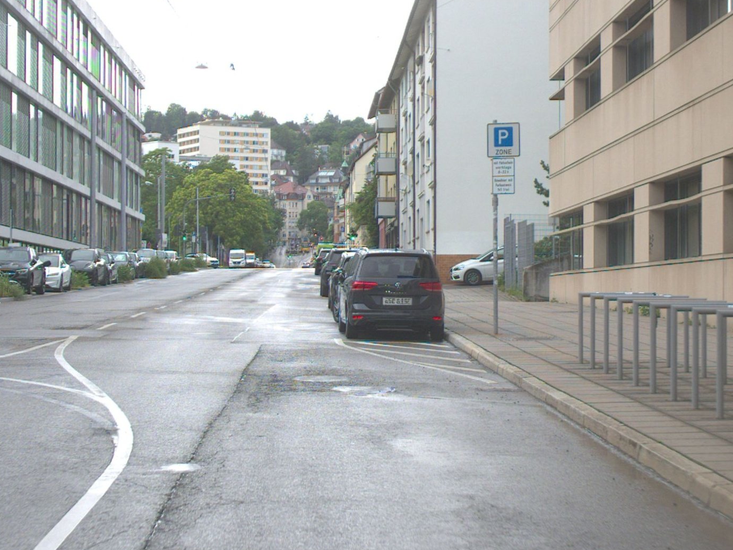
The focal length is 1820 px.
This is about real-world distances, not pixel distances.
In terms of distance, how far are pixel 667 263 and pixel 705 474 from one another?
27864mm

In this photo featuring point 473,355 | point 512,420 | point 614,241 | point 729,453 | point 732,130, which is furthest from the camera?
point 614,241

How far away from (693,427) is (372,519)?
16.8 ft

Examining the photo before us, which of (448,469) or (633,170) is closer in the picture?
(448,469)

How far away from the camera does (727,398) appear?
1777 centimetres

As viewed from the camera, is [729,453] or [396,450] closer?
[729,453]

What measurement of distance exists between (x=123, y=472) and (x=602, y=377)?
29.9 ft

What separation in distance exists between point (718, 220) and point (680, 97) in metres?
4.82

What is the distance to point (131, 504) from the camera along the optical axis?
1100 cm

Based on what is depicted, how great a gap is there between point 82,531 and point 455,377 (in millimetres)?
12688

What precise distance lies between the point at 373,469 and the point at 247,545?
345 centimetres

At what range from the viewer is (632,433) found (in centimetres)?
1448

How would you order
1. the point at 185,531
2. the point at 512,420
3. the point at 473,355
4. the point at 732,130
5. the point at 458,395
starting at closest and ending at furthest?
the point at 185,531 → the point at 512,420 → the point at 458,395 → the point at 473,355 → the point at 732,130

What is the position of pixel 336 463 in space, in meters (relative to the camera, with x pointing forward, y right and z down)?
(13.19, -0.22, 1.36)

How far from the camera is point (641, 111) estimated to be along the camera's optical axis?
4248 centimetres

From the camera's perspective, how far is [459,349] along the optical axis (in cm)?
2895

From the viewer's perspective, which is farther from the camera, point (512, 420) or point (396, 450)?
point (512, 420)

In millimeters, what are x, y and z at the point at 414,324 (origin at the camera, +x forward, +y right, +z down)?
(32459, 854, 875)

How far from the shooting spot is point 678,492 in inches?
487

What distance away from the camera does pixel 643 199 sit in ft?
142

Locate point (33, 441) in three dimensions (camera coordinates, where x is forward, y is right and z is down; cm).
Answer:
(1428, -262, 130)

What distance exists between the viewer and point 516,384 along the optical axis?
71.2 feet

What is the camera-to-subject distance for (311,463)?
13.2m
